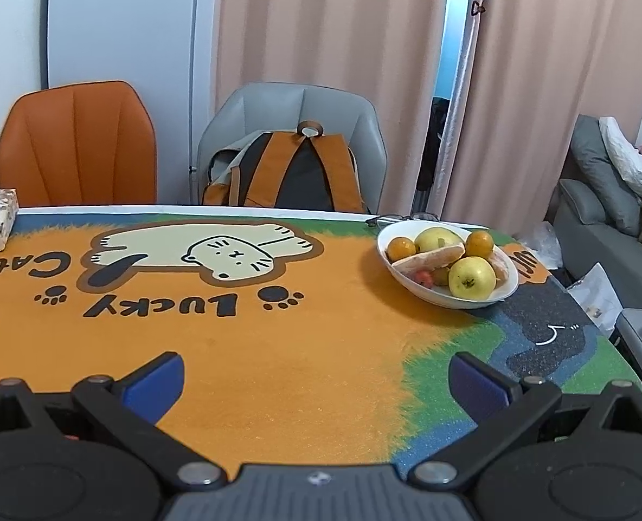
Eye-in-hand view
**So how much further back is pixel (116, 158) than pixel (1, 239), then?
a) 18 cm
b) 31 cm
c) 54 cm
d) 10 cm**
c

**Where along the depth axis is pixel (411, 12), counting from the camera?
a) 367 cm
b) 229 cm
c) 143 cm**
c

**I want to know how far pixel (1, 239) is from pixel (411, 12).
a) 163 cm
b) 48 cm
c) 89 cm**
a

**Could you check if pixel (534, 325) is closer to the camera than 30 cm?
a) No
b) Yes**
a

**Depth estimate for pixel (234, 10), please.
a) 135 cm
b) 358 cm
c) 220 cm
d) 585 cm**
a

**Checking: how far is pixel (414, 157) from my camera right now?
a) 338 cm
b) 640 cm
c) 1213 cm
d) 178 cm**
d

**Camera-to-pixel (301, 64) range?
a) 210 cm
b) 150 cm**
b

